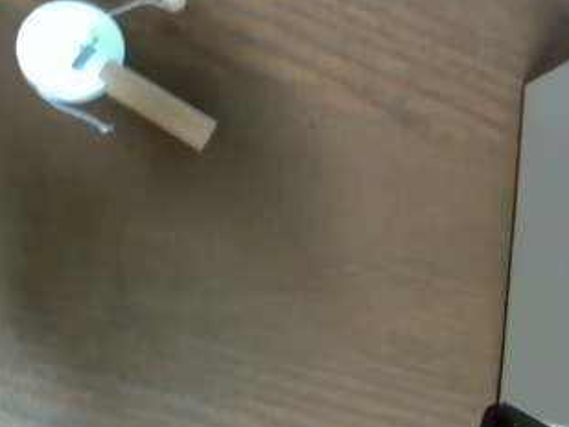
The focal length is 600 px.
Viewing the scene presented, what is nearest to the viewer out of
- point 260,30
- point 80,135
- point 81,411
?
point 81,411

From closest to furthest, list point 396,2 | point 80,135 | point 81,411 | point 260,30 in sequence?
point 81,411 → point 80,135 → point 260,30 → point 396,2

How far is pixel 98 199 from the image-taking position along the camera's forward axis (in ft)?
0.87

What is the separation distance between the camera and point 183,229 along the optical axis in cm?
27.7

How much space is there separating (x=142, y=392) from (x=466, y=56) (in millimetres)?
254

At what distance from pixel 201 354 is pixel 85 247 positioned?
71 millimetres

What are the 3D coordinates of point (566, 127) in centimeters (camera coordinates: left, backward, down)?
(-13.9, -32.9, -4.3)

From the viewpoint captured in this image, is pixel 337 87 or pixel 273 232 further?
pixel 337 87

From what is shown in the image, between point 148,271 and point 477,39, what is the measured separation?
9.12 inches

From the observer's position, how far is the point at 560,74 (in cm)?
34.2

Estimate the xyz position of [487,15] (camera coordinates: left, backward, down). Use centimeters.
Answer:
(-11.4, -37.0, -11.4)

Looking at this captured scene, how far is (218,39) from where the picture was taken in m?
0.30

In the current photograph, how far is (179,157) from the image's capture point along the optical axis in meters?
0.28

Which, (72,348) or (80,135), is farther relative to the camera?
(80,135)

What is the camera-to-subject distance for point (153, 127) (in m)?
0.28

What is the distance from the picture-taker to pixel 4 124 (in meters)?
0.26

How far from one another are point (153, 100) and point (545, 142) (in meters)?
0.21

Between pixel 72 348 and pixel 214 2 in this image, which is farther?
pixel 214 2

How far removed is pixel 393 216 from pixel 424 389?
86mm

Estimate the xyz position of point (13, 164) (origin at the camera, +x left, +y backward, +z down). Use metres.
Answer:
(0.122, -0.254, -0.022)

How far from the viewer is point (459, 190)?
337mm

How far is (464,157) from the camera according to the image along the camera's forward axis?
1.125 feet

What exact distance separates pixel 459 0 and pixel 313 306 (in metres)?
0.20
